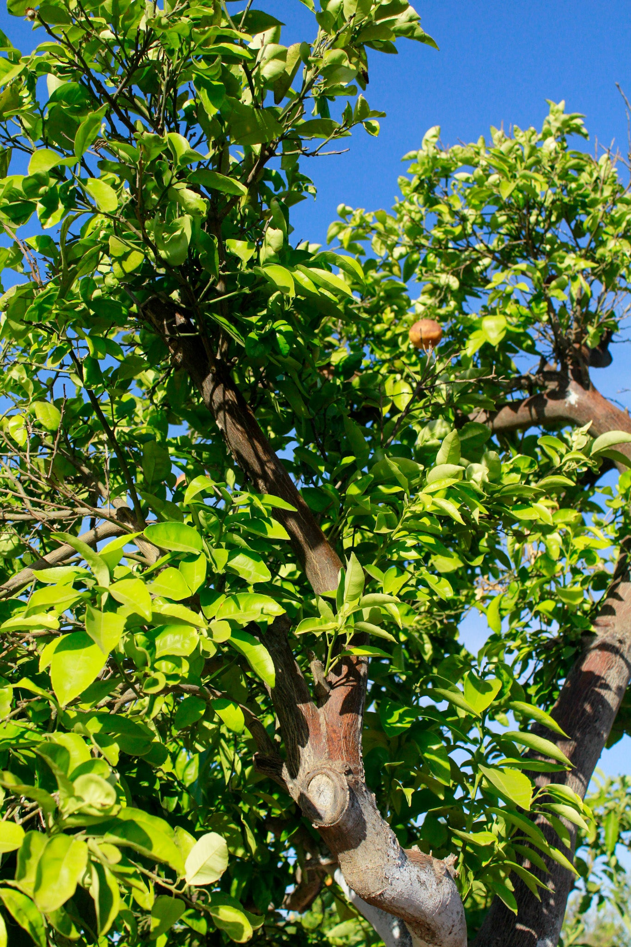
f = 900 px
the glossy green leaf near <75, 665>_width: 4.1 cm
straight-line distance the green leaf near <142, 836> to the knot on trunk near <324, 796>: 32.1 cm
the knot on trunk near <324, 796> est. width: 5.4 cm
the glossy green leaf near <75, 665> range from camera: 76.7 cm
